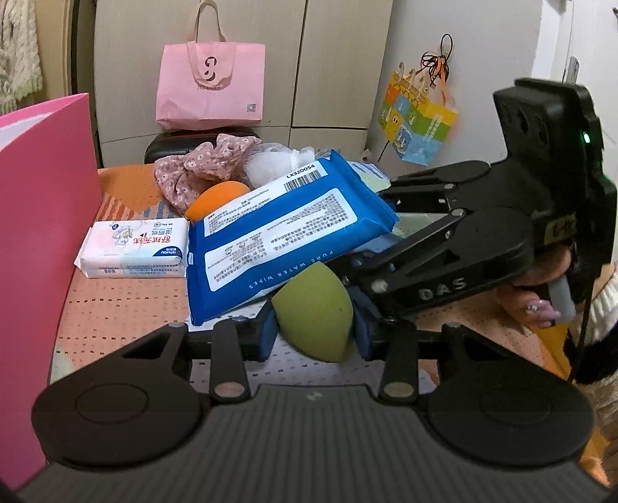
Of the two, the green beauty sponge at pixel x=313, y=313 and the spot at x=191, y=103, the farther is the spot at x=191, y=103.
The white tissue pack at pixel x=133, y=247 sits 16.4 cm from the camera.
The distance from the camera to the spot at x=432, y=15 is 68.3 cm.
The estimated depth of the spot at x=432, y=363 from the camera is 14.9 cm.
Checking the spot at x=144, y=31 against the spot at x=400, y=288, the one with less depth is the spot at x=400, y=288.
The estimated depth of the spot at x=520, y=204 from the camera is 12.1 cm.
